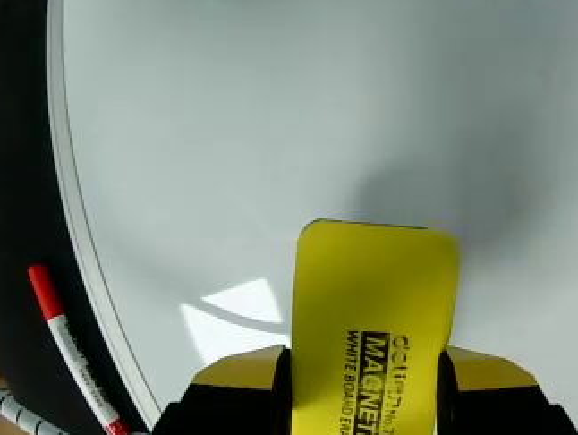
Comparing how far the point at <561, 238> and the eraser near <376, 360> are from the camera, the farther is the point at <561, 238>.
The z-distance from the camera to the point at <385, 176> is 182 mm.
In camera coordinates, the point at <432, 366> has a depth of 95 mm.
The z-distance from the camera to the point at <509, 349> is 174 mm.
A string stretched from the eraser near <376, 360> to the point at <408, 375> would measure 10 mm.
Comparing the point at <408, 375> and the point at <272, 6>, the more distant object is the point at <272, 6>.
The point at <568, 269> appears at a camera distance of 167 mm.
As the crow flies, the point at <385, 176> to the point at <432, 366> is 108 mm.
